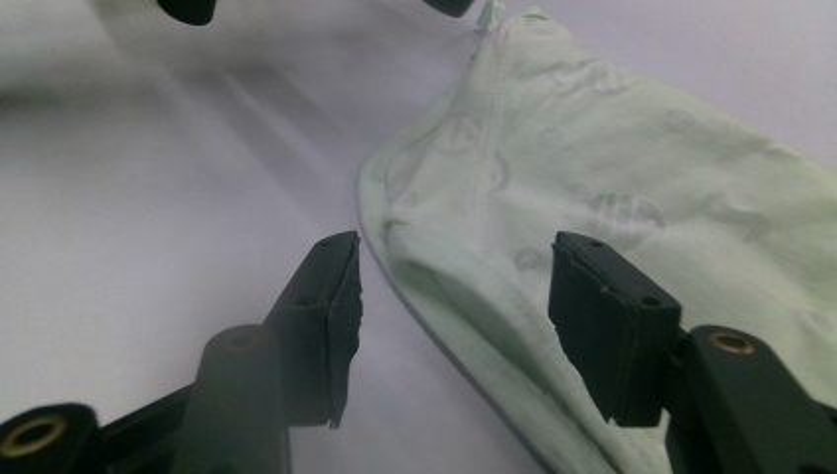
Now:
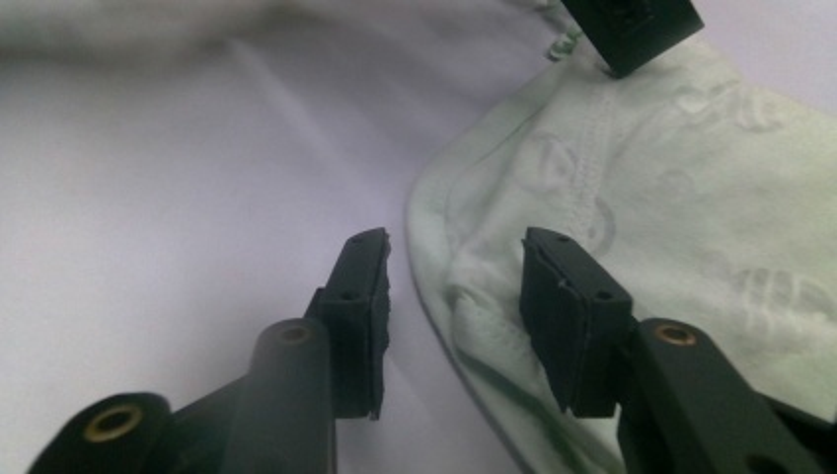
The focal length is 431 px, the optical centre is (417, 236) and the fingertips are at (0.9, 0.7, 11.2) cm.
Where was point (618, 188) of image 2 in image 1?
[511, 144]
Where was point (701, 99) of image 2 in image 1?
[572, 72]
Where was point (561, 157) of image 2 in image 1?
[469, 126]
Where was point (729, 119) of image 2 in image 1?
[590, 86]
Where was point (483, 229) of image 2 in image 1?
[411, 184]
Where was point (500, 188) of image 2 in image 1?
[424, 156]
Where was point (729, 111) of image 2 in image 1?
[590, 81]
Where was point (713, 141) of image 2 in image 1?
[578, 104]
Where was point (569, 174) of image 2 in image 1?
[475, 138]
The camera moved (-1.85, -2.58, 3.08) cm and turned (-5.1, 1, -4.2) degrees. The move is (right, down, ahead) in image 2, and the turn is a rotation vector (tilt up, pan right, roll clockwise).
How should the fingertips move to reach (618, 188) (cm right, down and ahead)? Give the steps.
In image 1: (511, 144)
Lens distortion: small
Corrected for the turn = (511, 144) rotated by (5.1, -1, 4.2) degrees = (513, 111)
Shift in x = 513 − 618 = -105 px
Pixels from centre = 513 − 417 = 96 px
Depth = (focal length × move right − pixels from centre × move ahead) ÷ shift = (431 × (-1.85) − 96 × 3.08) ÷ (-105) = (-797.35 − 295.68) ÷ (-105) = -1093.03 ÷ (-105) = 10.4 cm
Right of the camera = (x − centre x) × depth ÷ focal length = (618 − 417) × 10.4 ÷ 431 = 4.9 cm
Down from the camera = (y − centre y) × depth ÷ focal length = (188 − 236) × 10.4 ÷ 431 = -1.2 cm
From the fingertips = (right, down, depth) − fingertips = (4.9, -1.2, 10.4) − (0.9, 0.7, 11.2) = (4.0, -1.9, -0.8) cm
If I closed now, would that point be between the fingertips? no
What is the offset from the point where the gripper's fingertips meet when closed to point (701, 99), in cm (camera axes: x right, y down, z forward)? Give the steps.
In image 1: (572, 72)
Lens distortion: small
Corrected for the turn = (572, 72) rotated by (5.1, -1, 4.2) degrees = (583, 40)
Shift in x = 583 − 701 = -118 px
Pixels from centre = 583 − 417 = 166 px
Depth = (focal length × move right − pixels from centre × move ahead) ÷ shift = (431 × (-1.85) − 166 × 3.08) ÷ (-118) = (-797.35 − 511.28) ÷ (-118) = -1308.63 ÷ (-118) = 11.1 cm
Right of the camera = (x − centre x) × depth ÷ focal length = (701 − 417) × 11.1 ÷ 431 = 7.3 cm
Down from the camera = (y − centre y) × depth ÷ focal length = (99 − 236) × 11.1 ÷ 431 = -3.5 cm
From the fingertips = (right, down, depth) − fingertips = (7.3, -3.5, 11.1) − (0.9, 0.7, 11.2) = (6.4, -4.2, -0.1) cm
If I closed now, would that point be between the fingertips? no
